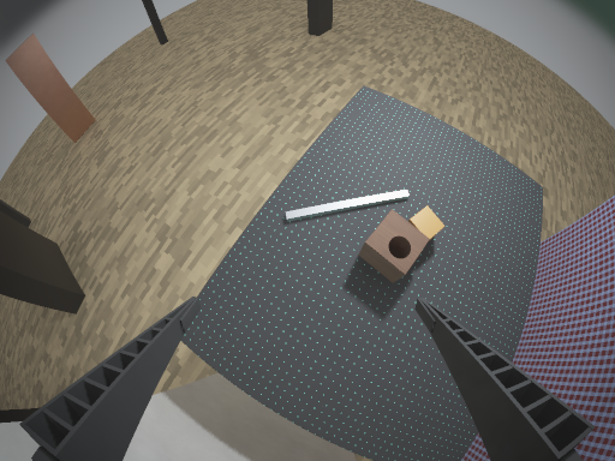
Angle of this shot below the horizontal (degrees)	68
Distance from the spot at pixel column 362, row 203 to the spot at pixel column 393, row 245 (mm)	93
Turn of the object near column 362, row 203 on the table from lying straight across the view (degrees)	11
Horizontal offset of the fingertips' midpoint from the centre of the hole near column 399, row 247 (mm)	160
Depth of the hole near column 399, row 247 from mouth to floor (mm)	49
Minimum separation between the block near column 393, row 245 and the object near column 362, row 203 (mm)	41
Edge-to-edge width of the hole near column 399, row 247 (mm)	35
